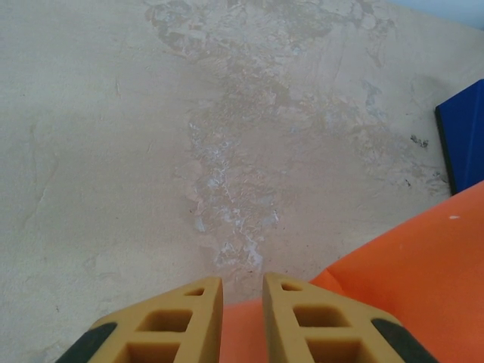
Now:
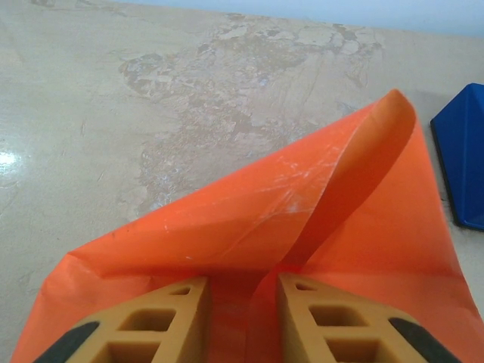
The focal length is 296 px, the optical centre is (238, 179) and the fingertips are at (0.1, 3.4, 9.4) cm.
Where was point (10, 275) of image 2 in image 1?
[74, 259]
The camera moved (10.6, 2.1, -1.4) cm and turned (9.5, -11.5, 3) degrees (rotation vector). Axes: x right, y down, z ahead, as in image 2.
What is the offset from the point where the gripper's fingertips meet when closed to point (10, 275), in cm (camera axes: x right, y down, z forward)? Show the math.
Match in image 1: (74, 259)
Lens distortion: small
Without the rotation = (74, 259) rotated by (-9.5, 11.5, -3) degrees = (143, 312)
Shift in x = 143 − 10 = 133 px
Pixels from centre = 143 − 238 = -95 px
Depth = (focal length × move right − pixels from centre × move ahead) ÷ shift = (296 × 10.6 − (-95) × (-1.4)) ÷ 133 = (3137.6 − 133) ÷ 133 = 3004.6 ÷ 133 = 22.6 cm
Right of the camera ≈ -17.7 cm
Down from the camera ≈ 7.4 cm
From the fingertips = (right, down, depth) − fingertips = (-17.7, 7.4, 22.6) − (0.1, 3.4, 9.4) = (-17.8, 4.0, 13.2) cm
Would closing now pinch that exact spot? no
